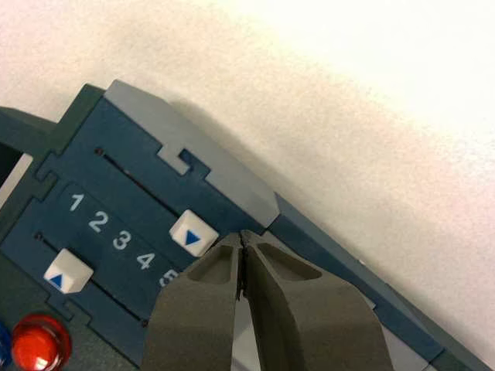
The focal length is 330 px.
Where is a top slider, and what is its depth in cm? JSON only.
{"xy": [193, 233], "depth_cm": 14.3}
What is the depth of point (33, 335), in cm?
16.6
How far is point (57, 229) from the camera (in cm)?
16.5
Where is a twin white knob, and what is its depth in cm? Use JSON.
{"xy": [68, 270], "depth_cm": 15.3}
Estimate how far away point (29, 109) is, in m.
0.249
